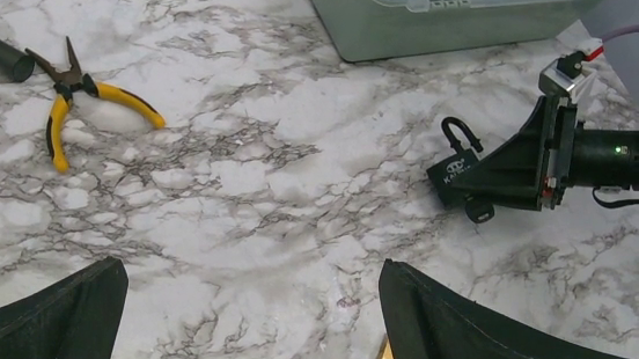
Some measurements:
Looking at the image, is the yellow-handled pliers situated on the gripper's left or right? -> left
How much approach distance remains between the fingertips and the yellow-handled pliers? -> 0.311 meters
